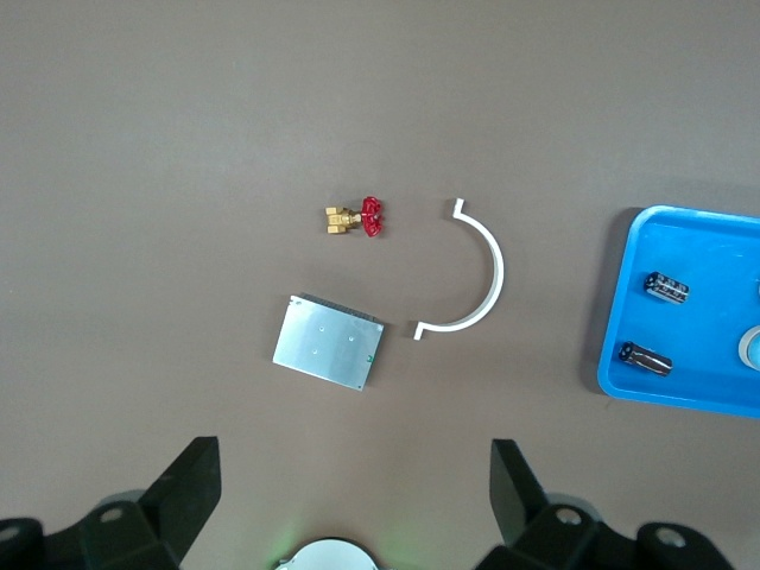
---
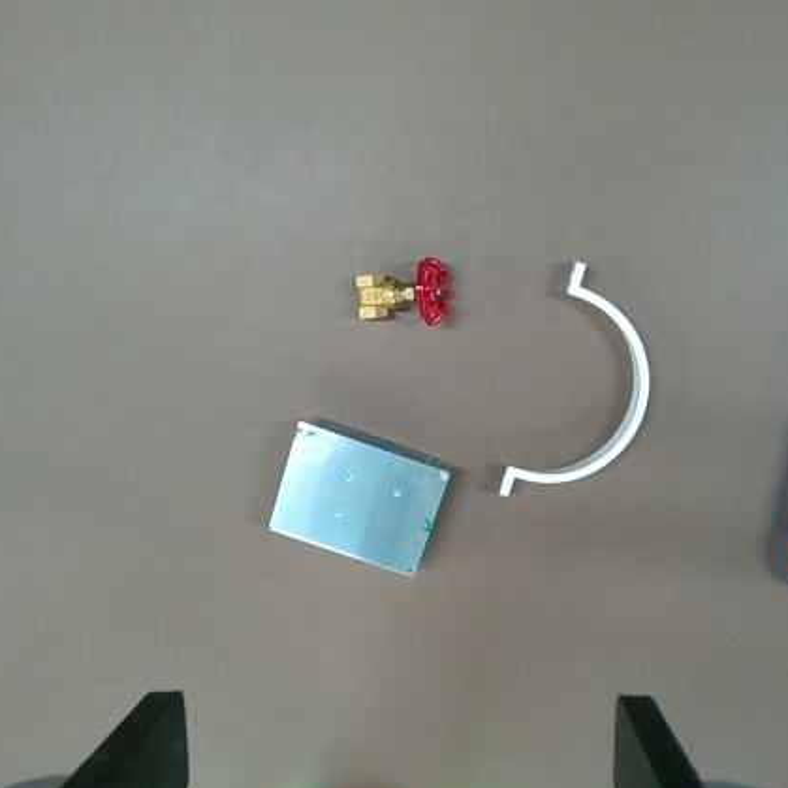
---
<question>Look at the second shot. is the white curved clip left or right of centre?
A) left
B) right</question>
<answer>B</answer>
